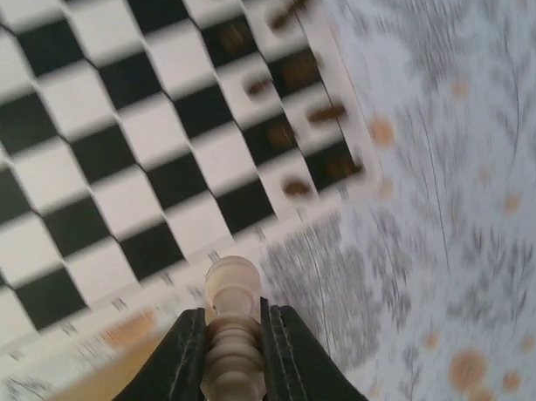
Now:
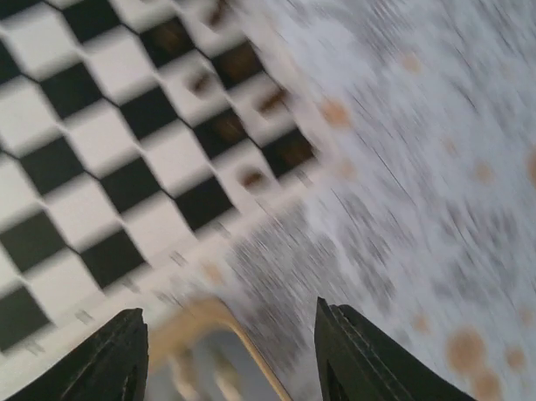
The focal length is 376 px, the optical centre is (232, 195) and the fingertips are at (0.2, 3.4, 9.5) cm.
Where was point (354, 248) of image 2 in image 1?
[380, 264]
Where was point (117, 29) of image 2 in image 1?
[183, 22]
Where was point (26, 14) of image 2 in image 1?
out of view
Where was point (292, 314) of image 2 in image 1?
[314, 320]
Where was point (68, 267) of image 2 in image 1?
[108, 254]
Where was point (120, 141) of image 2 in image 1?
[171, 136]
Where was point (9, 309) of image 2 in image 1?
[47, 289]
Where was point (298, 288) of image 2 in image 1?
[322, 296]
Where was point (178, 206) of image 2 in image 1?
[220, 206]
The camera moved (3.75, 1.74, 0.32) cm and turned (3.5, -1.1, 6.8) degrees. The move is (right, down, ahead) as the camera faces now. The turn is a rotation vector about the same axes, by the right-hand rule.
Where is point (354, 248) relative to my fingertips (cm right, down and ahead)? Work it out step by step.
Match in image 1: (380, 264)
Lens distortion: small
With the camera's turn undone = (380, 264) rotated by (-3.5, 1.1, -6.8) degrees = (399, 270)
Shift in x = 399 - 354 = 45 px
Pixels from centre = 399 - 232 = 167 px
Depth = (focal length · move right - pixels from centre · move ahead) / shift = (376 · 3.75 - 167 · 0.32) / 45 = (1410 - 53.44) / 45 = 1356.56 / 45 = 30.1 cm
Right of the camera = (x - centre x) · depth / focal length = (354 - 232) · 30.1 / 376 = 9.8 cm
Down from the camera = (y - centre y) · depth / focal length = (248 - 195) · 30.1 / 376 = 4.2 cm
Offset = (right, down, depth) - fingertips = (9.8, 4.2, 30.1) - (0.2, 3.4, 9.5) = (9.6, 0.8, 20.6) cm
Between the fingers? no
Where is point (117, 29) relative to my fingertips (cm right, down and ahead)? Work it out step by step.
Match in image 1: (183, 22)
Lens distortion: small
With the camera's turn undone = (183, 22) rotated by (-3.5, 1.1, -6.8) degrees = (173, 56)
Shift in x = 173 - 117 = 56 px
Pixels from centre = 173 - 232 = -59 px
Depth = (focal length · move right - pixels from centre · move ahead) / shift = (376 · 3.75 - (-59) · 0.32) / 56 = (1410 - (-18.88)) / 56 = 1428.88 / 56 = 25.5 cm
Right of the camera ≈ -7.9 cm
Down from the camera ≈ -11.4 cm
Offset = (right, down, depth) - fingertips = (-7.9, -11.4, 25.5) - (0.2, 3.4, 9.5) = (-8.1, -14.8, 16.0) cm
Between the fingers? no
